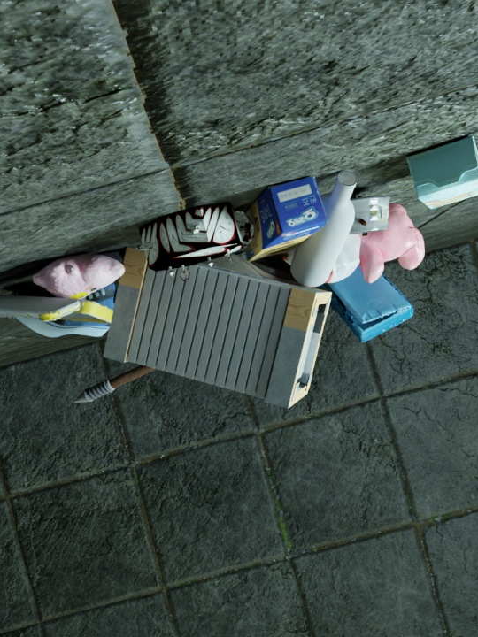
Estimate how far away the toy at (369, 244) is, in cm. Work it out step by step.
Endpoints: (325, 282), (409, 216)
Actual size ≈ 15.4 cm
Size in the image = sqrt((409 - 325)^2 + (282 - 216)^2) = 107 px
Focal length ≈ 810 px
Distance from the camera = focal length * actual size / size in the image = 810 * 15.4 / 107 = 116.6 cm
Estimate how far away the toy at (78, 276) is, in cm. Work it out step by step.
Endpoints: (34, 282), (122, 263)
Actual size ≈ 10.8 cm
Size in the image = sqrt((122 - 34)^2 + (282 - 263)^2) = 90 px
Distance from the camera = focal length * actual size / size in the image = 810 * 10.8 / 90 = 97.2 cm
